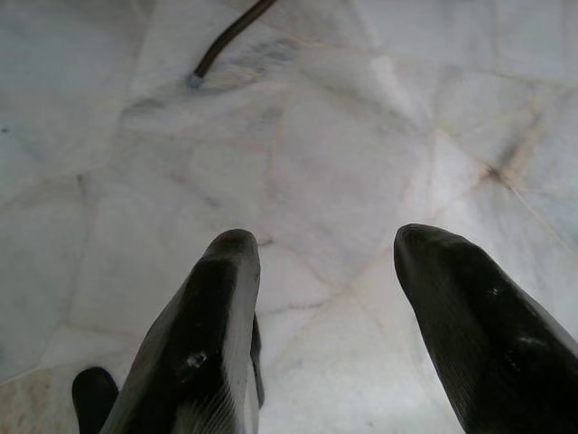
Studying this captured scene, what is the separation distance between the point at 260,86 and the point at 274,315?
1.501 ft

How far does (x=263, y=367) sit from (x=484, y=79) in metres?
0.756

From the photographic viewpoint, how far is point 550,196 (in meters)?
0.707

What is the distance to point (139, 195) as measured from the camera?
27.72 inches

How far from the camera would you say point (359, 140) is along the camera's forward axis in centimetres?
72.6

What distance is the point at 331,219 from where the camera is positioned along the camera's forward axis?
69.1cm

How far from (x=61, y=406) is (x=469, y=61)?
1.057 metres

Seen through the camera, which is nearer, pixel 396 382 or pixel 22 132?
pixel 396 382

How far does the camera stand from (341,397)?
0.629m

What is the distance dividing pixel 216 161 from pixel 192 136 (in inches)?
2.98

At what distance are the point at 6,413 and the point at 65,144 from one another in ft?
1.706

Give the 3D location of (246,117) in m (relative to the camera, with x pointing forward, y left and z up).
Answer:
(0.733, 0.088, 0.194)

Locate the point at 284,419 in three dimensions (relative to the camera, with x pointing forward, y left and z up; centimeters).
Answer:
(62.2, 0.8, -35.2)

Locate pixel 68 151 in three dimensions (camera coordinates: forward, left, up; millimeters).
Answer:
(777, 476, 136)

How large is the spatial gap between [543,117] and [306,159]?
51.9 cm

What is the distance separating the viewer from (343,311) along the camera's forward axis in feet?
2.155

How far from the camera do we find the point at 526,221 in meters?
0.694

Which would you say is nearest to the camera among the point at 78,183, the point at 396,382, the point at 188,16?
the point at 396,382

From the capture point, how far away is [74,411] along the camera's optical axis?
62.8cm

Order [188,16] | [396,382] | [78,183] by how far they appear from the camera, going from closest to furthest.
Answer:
[396,382]
[78,183]
[188,16]

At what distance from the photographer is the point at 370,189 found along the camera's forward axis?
0.702 meters

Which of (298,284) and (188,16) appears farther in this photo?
(188,16)

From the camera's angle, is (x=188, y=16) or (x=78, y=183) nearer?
(x=78, y=183)
